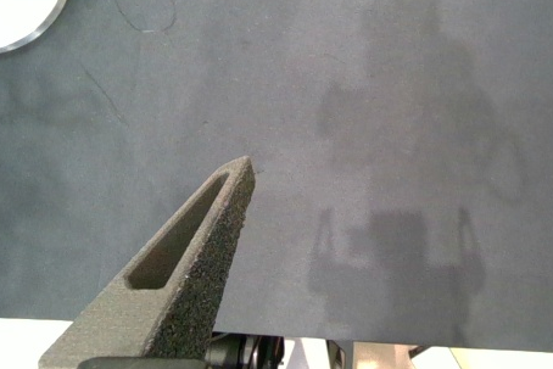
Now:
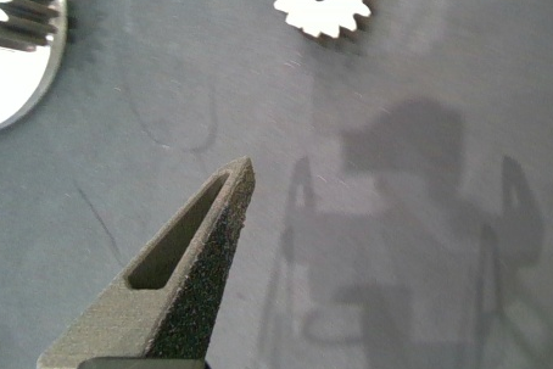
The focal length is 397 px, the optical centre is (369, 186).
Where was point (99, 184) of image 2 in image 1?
[100, 65]
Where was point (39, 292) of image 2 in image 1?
[59, 154]
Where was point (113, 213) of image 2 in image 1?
[111, 83]
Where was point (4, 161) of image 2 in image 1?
[32, 63]
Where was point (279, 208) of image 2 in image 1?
[223, 55]
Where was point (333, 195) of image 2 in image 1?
[257, 39]
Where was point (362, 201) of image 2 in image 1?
[276, 39]
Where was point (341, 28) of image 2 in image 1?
out of view
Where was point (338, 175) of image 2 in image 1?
[258, 26]
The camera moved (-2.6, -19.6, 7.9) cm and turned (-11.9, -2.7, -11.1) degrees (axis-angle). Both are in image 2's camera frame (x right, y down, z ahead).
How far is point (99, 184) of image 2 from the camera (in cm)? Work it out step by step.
Same point in image 1: (100, 65)
Lens distortion: small
Corrected for the turn = (100, 65) rotated by (11.9, 2.7, 11.1) degrees = (138, -81)
Parallax in y = -81 − 184 = -265 px
Pixels from centre = -81 − 186 = -267 px
Depth = (focal length × move down − pixels from centre × move ahead) / parallax = (397 × (-19.6) − (-267) × 7.9) / (-265) = (-7781.2 − (-2109.3)) / (-265) = -5671.9 / (-265) = 21.4 cm
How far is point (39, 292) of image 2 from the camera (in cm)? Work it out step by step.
Same point in image 1: (59, 154)
Lens distortion: small
Corrected for the turn = (59, 154) rotated by (11.9, 2.7, 11.1) degrees = (92, 12)
Parallax in y = 12 − 292 = -280 px
Pixels from centre = 12 − 186 = -174 px
Depth = (focal length × move down − pixels from centre × move ahead) / parallax = (397 × (-19.6) − (-174) × 7.9) / (-280) = (-7781.2 − (-1374.6)) / (-280) = -6406.6 / (-280) = 22.9 cm
